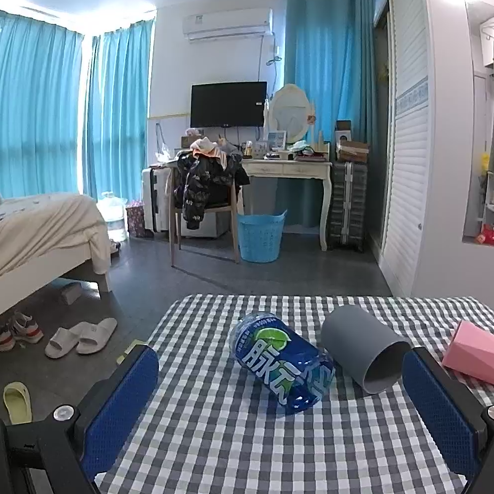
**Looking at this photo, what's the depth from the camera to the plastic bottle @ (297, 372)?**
around 264 mm

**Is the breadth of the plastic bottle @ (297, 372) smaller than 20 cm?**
yes

